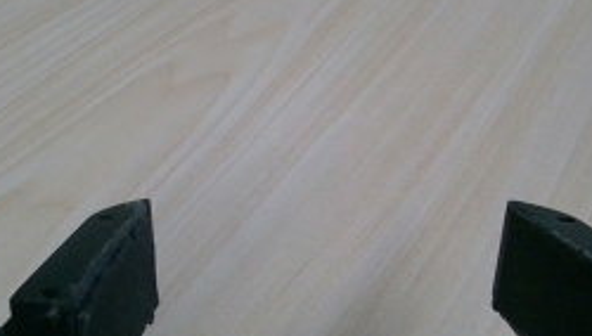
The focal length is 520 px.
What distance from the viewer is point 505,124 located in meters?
0.208

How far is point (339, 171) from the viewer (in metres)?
0.187

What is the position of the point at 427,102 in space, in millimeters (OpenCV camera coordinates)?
(53, -26, 211)

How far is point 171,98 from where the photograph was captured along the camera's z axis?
7.94 inches

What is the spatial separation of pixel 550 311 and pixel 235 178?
0.383ft

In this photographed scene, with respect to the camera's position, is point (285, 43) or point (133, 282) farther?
point (285, 43)

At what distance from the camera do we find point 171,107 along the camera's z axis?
19.9cm

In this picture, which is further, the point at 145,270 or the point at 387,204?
the point at 387,204

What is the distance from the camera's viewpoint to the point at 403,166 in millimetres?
190

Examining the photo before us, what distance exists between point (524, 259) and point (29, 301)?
81 millimetres

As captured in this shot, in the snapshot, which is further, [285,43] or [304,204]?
[285,43]

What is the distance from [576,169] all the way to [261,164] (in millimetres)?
119

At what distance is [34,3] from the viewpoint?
0.752 ft

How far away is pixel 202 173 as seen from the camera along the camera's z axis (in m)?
0.181

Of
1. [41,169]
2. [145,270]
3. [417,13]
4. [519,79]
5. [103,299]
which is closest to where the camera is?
[103,299]

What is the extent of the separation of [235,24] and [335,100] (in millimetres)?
61

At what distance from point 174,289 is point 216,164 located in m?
0.050

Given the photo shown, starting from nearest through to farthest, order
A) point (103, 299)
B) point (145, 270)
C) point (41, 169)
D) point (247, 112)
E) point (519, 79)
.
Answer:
point (103, 299)
point (145, 270)
point (41, 169)
point (247, 112)
point (519, 79)

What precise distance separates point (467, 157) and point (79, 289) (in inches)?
6.29

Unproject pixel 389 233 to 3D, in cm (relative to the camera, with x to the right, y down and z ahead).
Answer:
(3.1, 2.2, 17.2)

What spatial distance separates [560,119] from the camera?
0.211 m

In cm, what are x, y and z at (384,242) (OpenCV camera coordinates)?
(2.9, 2.5, 17.0)

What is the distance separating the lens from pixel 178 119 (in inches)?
7.69
